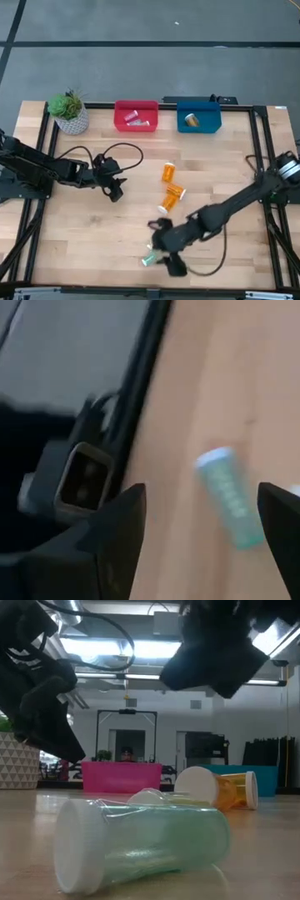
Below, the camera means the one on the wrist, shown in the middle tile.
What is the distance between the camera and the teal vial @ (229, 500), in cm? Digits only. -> 18.3
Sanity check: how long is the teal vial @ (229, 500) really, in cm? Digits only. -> 7.3
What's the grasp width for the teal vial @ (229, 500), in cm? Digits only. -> 2.3
